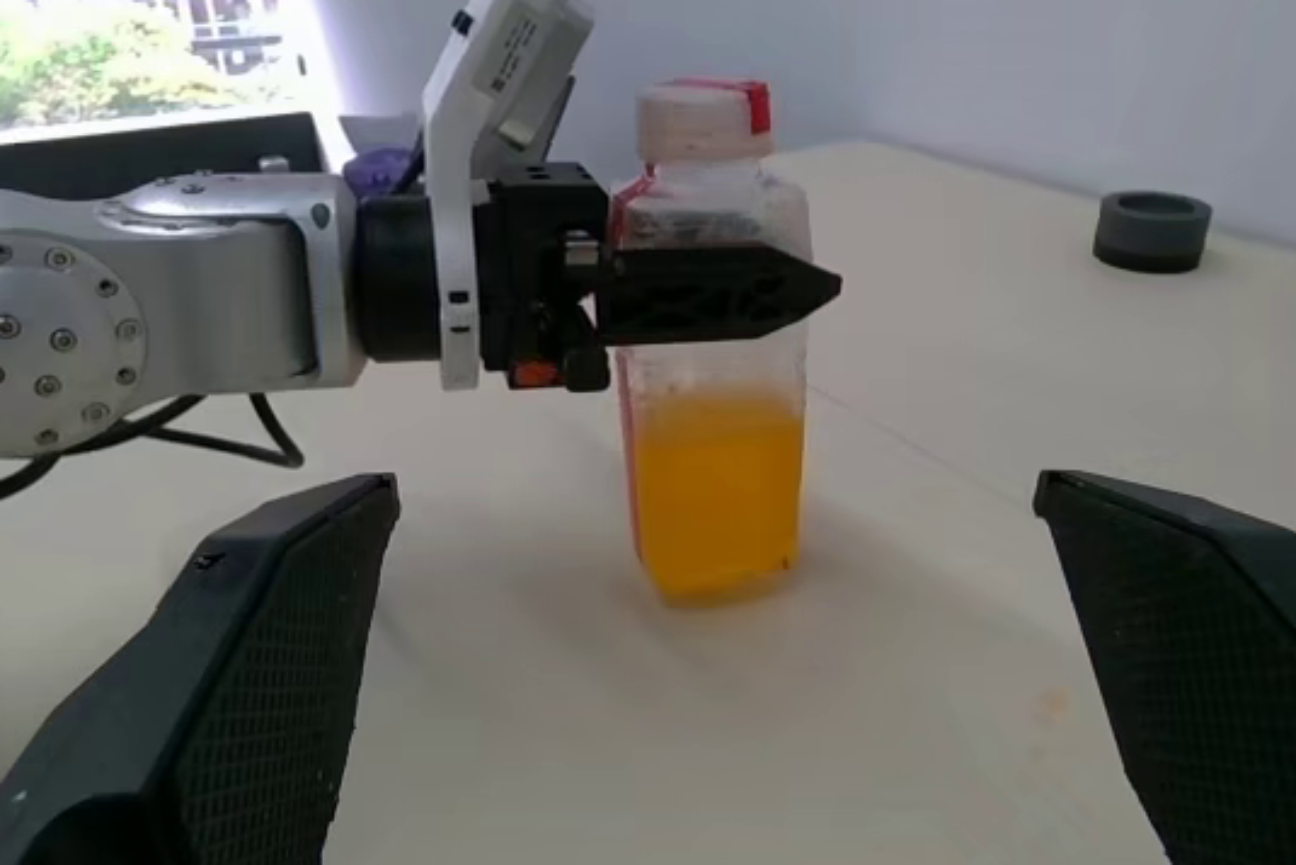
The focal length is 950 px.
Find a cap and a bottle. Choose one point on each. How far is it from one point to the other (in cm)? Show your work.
Cap: pixel (708, 122), depth ~ 25.4 cm
Bottle: pixel (713, 415), depth ~ 29.0 cm
Difference across the image ~ 7.9 cm
Depth difference = 29.0 - 25.4 = 3.6 cm
Straight-line distance = sqrt(difference across the image**2 + depth difference**2) = sqrt(7.9**2 + 3.6**2) = 8.7 cm
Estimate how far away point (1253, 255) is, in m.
0.585
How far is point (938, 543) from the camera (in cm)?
34.9
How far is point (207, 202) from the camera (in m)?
0.247
